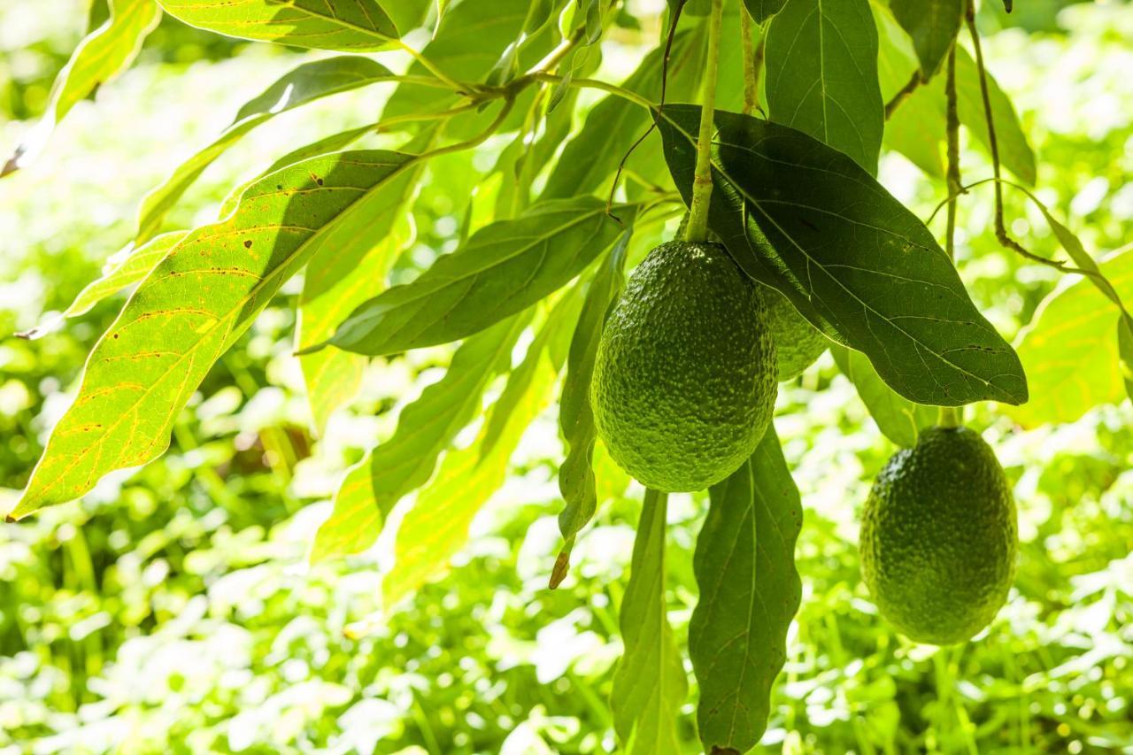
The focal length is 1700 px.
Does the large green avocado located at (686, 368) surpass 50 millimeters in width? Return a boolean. true
